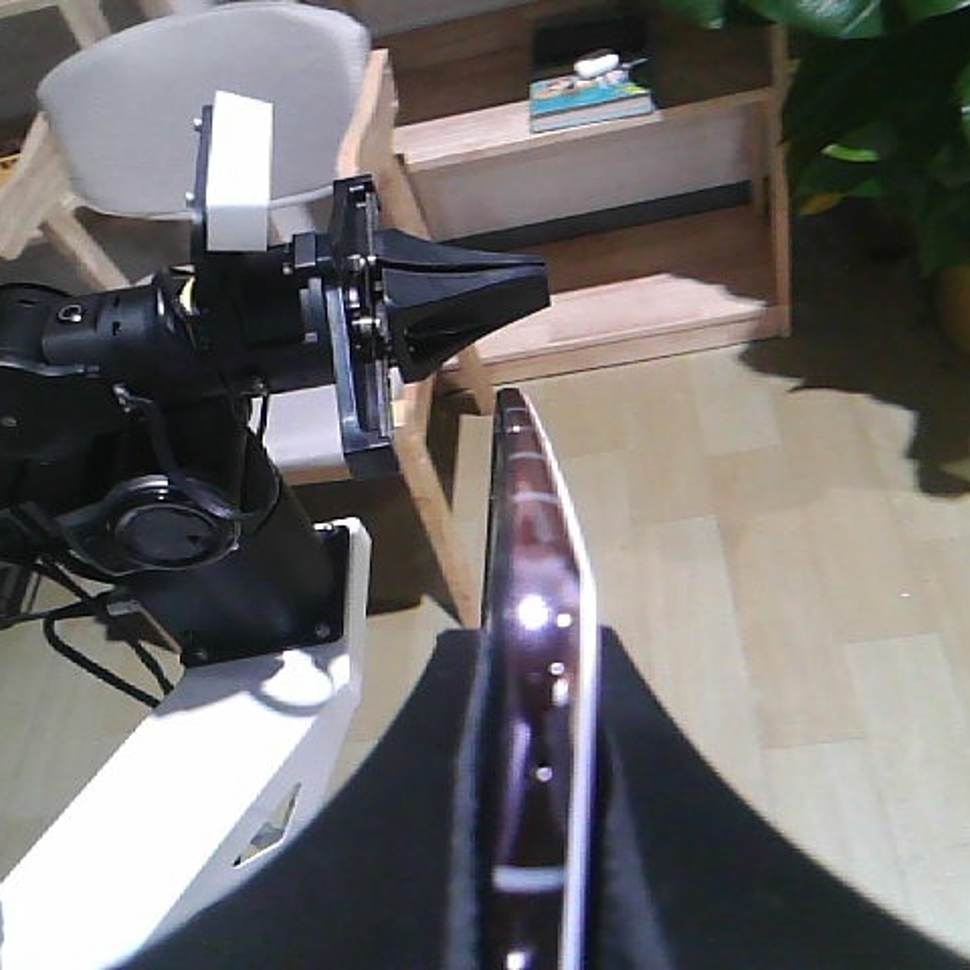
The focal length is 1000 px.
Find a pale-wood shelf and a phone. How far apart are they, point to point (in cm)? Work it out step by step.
Pale-wood shelf: pixel (629, 322), depth: about 178.4 cm
Phone: pixel (530, 504), depth: about 12.9 cm
Gap across the image: about 29.4 cm
Depth gap = 178.4 - 12.9 = 165.5 cm
Total distance = sqrt(gap across the image^2 + depth gap^2) = sqrt(29.4^2 + 165.5^2) = 168.1 cm
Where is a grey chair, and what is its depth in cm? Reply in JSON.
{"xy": [182, 93], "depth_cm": 134.5}
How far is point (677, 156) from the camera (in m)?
1.845
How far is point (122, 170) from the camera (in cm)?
138.2
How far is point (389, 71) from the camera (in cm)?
132.4
